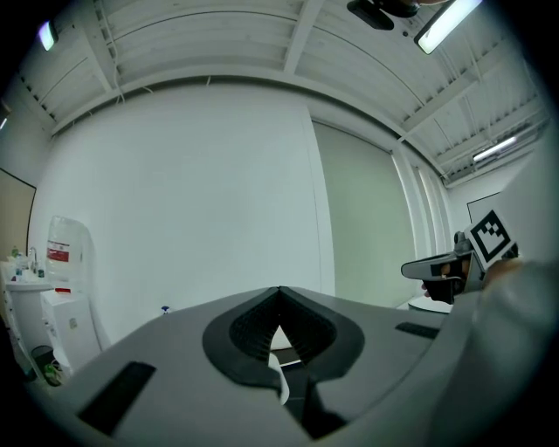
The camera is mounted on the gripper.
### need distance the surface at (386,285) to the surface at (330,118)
I'd say 1.714 meters.

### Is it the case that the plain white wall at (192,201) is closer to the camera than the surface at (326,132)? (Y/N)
Y

